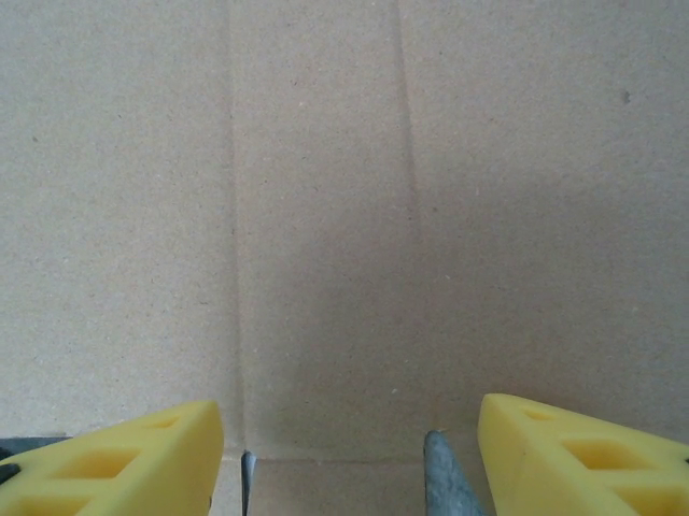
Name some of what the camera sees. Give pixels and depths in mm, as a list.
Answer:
- paper box (323, 215): 114 mm

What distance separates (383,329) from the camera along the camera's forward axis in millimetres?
103

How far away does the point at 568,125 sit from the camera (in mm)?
100

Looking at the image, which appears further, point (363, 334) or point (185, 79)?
point (185, 79)

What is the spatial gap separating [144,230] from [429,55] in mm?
98

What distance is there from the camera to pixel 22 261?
141 millimetres

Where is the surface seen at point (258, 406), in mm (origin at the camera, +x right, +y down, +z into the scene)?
(-22, 38, 108)

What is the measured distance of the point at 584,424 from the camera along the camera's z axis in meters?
0.074

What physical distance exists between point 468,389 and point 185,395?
0.254 ft

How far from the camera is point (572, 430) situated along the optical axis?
0.237 feet

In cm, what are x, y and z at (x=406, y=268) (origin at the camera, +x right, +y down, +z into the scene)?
(1.5, 0.2, 10.7)

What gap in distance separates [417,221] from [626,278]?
1.92 inches

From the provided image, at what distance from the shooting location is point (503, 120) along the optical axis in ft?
0.343

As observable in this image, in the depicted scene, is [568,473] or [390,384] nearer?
[568,473]

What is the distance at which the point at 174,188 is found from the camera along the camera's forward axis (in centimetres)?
12.8

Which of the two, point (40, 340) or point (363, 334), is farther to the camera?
point (40, 340)

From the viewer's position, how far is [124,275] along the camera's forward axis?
12.9 cm

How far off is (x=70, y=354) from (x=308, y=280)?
83 millimetres
